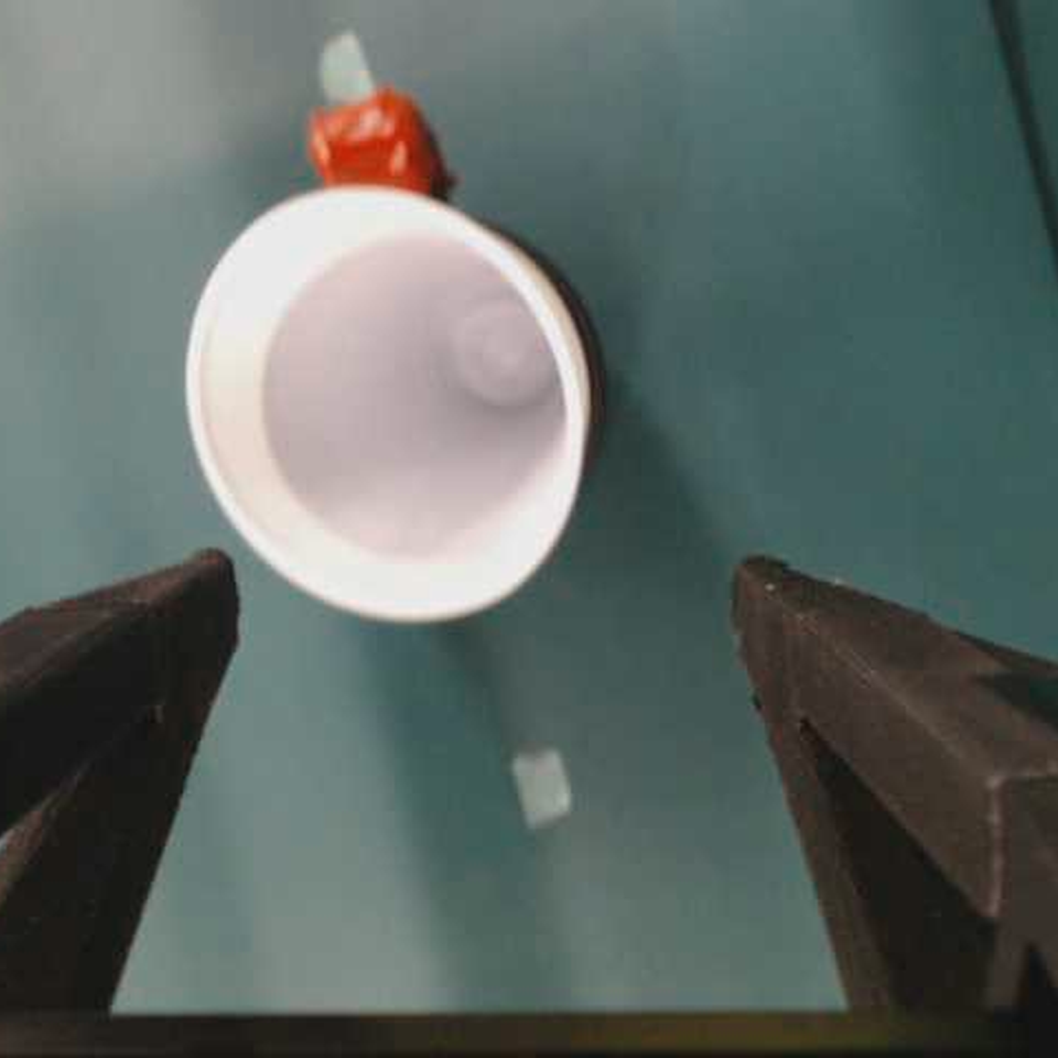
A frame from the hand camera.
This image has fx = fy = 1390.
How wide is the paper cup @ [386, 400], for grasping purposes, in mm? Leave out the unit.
77

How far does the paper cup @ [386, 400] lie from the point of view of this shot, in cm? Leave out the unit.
30.2

